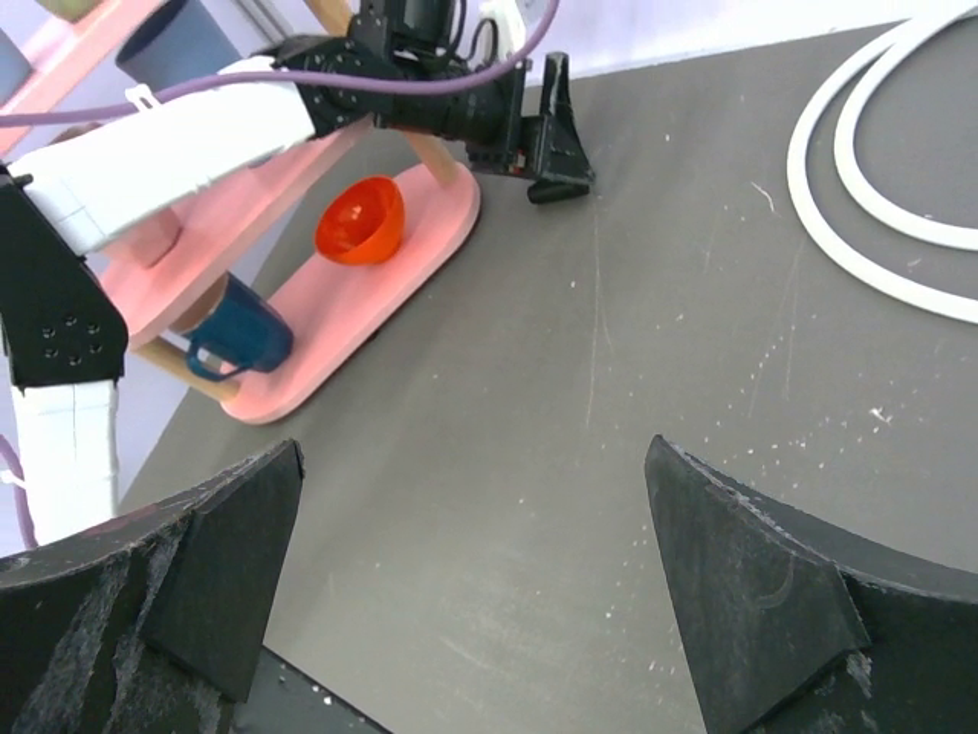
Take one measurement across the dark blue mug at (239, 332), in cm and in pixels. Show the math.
Physical size ≈ 10.4 cm
Edges: (196, 373), (268, 305)
Apparent size = sqrt((268 - 196)^2 + (373 - 305)^2) = 99 px
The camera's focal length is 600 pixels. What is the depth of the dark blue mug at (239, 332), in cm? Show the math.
Distance = focal length * physical size / apparent size = 600 * 10.4 / 99 = 63.0 cm
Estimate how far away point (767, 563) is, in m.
0.08
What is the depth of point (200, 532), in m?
0.10
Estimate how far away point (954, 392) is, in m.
0.37
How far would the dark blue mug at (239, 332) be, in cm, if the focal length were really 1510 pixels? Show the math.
Distance = focal length * physical size / apparent size = 1510 * 10.4 / 99 = 158.6 cm
